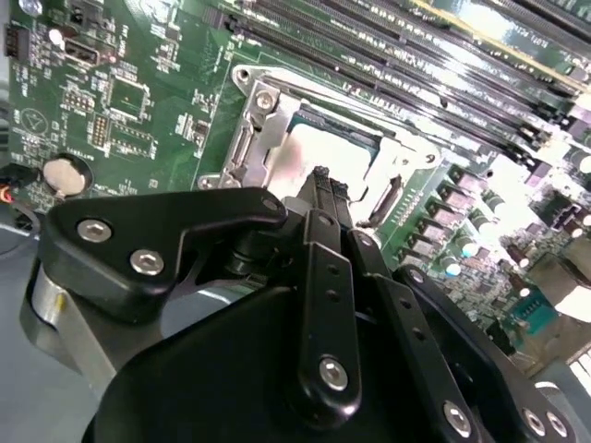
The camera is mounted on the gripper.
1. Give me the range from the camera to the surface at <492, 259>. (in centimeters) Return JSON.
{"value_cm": 20.4}
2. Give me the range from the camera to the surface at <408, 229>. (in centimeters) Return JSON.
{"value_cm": 19.5}
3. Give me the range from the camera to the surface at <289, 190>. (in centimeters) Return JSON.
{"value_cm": 17.6}
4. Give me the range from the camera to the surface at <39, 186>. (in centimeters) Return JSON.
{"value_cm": 18.9}
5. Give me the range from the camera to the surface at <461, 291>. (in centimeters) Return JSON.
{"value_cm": 21.7}
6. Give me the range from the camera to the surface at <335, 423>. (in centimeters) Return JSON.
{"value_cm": 5.9}
